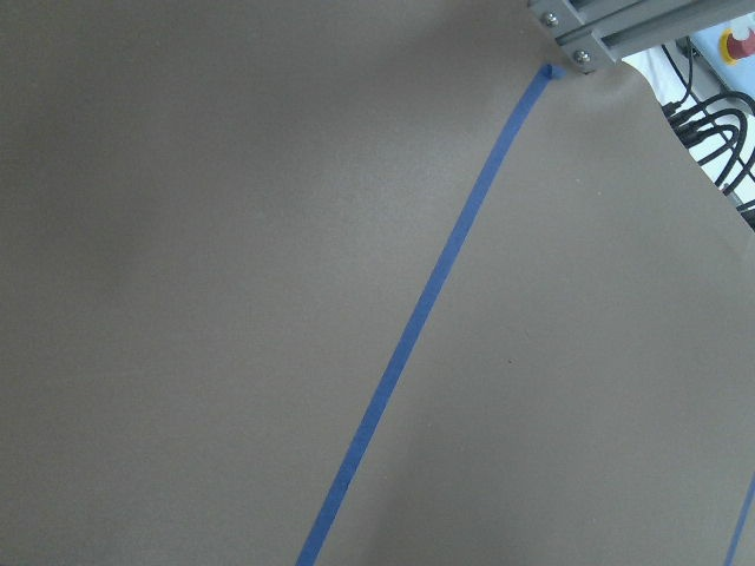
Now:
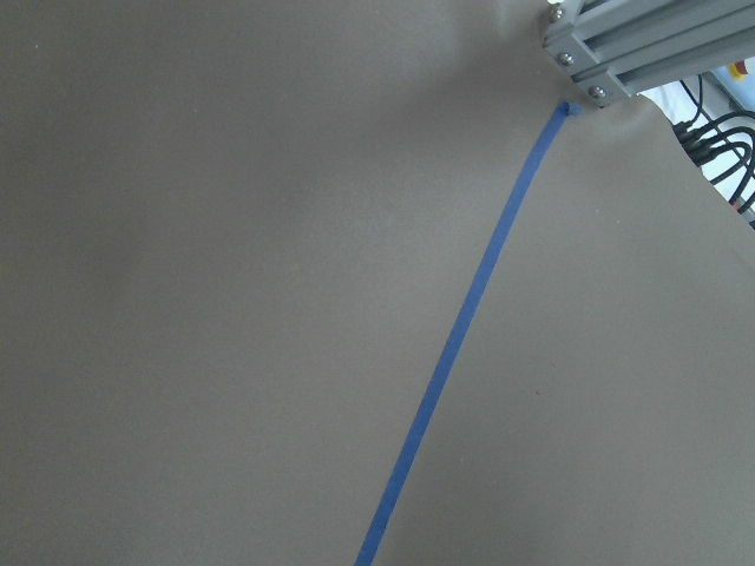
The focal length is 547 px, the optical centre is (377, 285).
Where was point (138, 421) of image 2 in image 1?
[86, 365]
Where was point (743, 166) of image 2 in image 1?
[729, 149]
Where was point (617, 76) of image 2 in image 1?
[602, 39]
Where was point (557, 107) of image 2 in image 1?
[540, 70]
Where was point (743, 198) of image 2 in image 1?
[728, 181]
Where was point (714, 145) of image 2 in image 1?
[702, 128]
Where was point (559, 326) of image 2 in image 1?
[534, 295]
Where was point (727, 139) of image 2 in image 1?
[714, 122]
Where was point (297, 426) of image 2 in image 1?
[257, 380]
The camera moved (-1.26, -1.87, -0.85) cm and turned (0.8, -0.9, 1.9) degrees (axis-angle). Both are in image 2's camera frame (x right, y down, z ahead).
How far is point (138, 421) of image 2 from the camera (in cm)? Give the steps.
In image 1: (86, 365)
Lens distortion: small
Corrected for the turn = (86, 365) rotated by (-0.8, 0.9, -1.9) degrees = (99, 382)
Parallax in x = 99 - 138 = -39 px
Pixels from centre = 99 - 377 = -278 px
Depth = (focal length · move right - pixels from centre · move ahead) / parallax = (547 · (-1.26) - (-278) · (-0.85)) / (-39) = (-689.22 - 236.3) / (-39) = -925.52 / (-39) = 23.7 cm
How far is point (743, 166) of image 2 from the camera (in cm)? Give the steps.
In image 1: (729, 149)
Lens distortion: small
Corrected for the turn = (729, 149) rotated by (-0.8, 0.9, -1.9) degrees = (735, 144)
Parallax in y = 144 - 166 = -22 px
Pixels from centre = 144 - 285 = -141 px
Depth = (focal length · move down - pixels from centre · move ahead) / parallax = (547 · (-1.87) - (-141) · (-0.85)) / (-22) = (-1022.89 - 119.85) / (-22) = -1142.74 / (-22) = 51.9 cm
